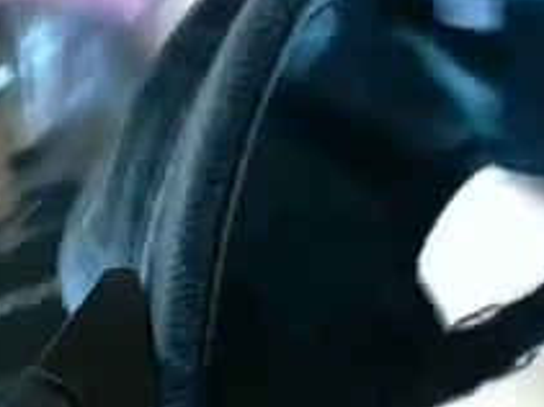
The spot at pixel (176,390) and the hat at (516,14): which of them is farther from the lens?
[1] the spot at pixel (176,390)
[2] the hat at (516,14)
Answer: 2
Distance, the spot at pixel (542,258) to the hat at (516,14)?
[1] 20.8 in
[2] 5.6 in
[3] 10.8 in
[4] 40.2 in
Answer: 2
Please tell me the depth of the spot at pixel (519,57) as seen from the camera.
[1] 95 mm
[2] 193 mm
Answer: 2
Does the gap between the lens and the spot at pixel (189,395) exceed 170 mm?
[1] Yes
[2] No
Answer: 2
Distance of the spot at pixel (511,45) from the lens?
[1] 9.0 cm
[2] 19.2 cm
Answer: 2
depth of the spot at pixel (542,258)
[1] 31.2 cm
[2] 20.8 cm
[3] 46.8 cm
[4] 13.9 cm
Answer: 1
